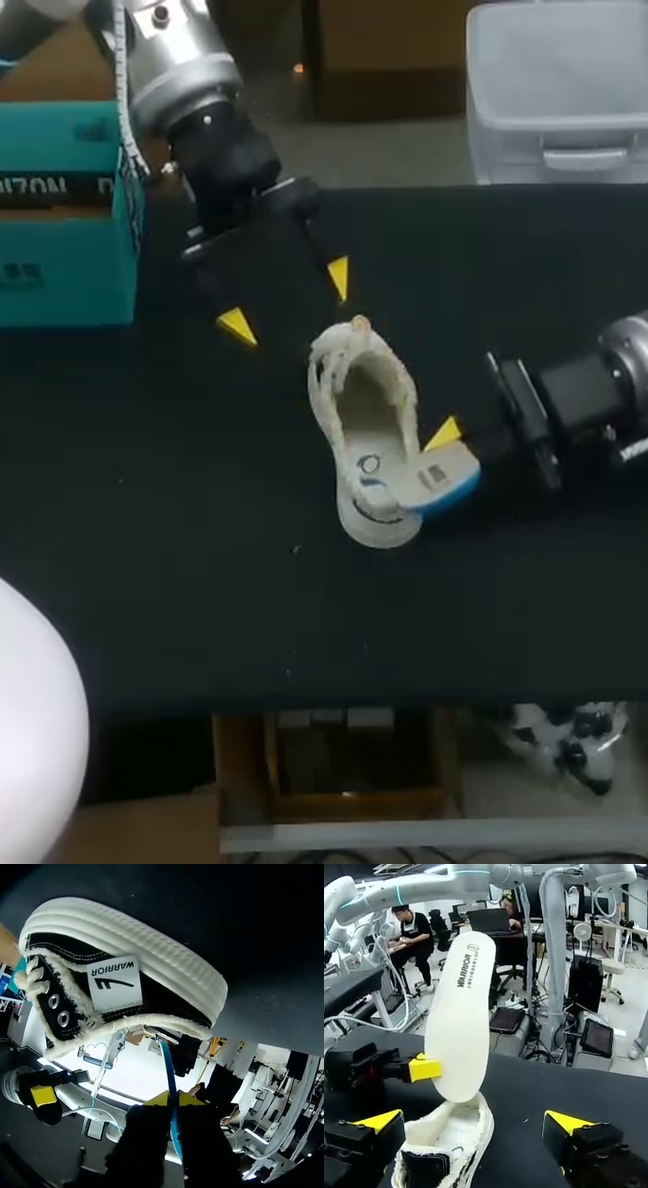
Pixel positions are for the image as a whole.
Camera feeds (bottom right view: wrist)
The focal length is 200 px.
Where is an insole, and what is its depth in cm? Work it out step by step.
Location: (461, 1015)
Opposite edges: (428, 1014), (488, 1018)
Apparent size = √((488 - 428)² + (1018 - 1014)²) = 60 px
True size ≈ 7.6 cm
Distance = focal length · true size / apparent size = 200 · 7.6 / 60 = 25.3 cm
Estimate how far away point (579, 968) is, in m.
1.192
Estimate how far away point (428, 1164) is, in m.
0.159
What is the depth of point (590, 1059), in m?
0.964
